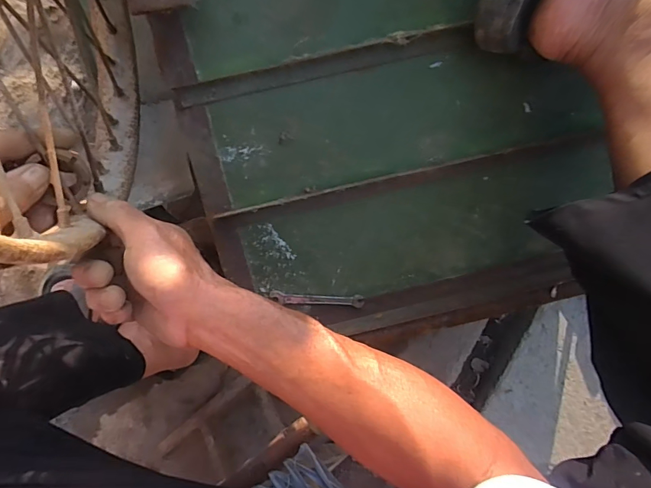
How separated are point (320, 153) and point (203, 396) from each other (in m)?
0.53

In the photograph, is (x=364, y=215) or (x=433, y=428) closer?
(x=433, y=428)

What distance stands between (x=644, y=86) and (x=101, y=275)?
0.41 meters

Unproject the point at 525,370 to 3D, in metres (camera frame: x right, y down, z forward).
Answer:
(0.413, 0.261, 0.829)

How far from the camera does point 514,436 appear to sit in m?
0.83

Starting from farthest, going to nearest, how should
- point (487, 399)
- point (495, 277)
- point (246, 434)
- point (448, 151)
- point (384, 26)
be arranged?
point (487, 399), point (246, 434), point (495, 277), point (448, 151), point (384, 26)

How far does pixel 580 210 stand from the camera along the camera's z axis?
0.996 feet

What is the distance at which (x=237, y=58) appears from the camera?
368 mm

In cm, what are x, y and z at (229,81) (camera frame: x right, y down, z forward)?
(-8.9, -15.0, 37.2)

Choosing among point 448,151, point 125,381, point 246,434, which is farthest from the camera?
point 246,434

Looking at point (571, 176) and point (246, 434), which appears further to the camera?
point (246, 434)

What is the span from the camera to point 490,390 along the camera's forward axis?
82.1 cm

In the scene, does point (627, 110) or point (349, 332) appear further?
point (349, 332)

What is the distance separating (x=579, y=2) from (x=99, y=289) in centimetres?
42.4

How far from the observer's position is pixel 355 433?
0.30m

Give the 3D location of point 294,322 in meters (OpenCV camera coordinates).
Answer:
(-0.023, 0.057, 0.295)

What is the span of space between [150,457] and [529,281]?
27.30 inches

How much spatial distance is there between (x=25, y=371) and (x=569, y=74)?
2.100 ft

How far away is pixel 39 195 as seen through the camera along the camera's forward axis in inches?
10.86

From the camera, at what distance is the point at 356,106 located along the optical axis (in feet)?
1.34

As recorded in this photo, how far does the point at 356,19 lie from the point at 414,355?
609 millimetres

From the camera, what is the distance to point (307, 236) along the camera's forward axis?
0.43 m

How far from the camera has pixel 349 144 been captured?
0.42 meters
